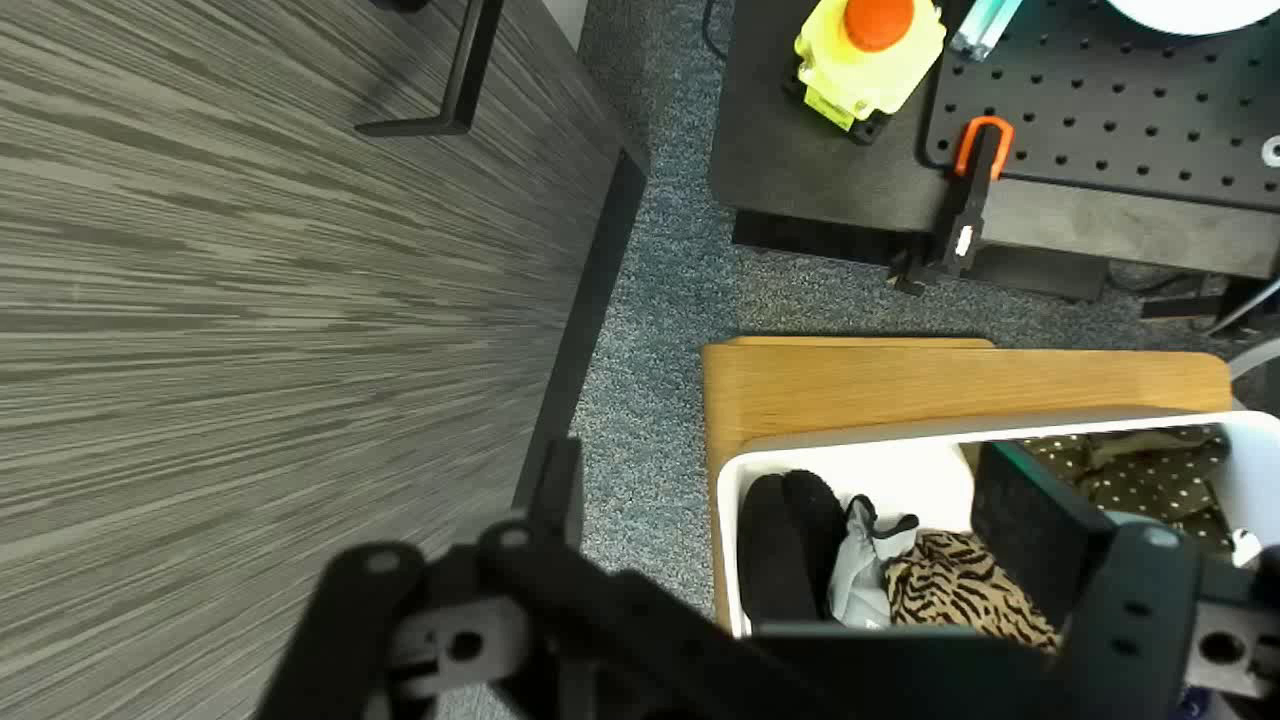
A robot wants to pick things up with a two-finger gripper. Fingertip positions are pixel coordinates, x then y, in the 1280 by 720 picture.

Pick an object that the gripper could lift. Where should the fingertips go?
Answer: [[924, 159], [1009, 246]]

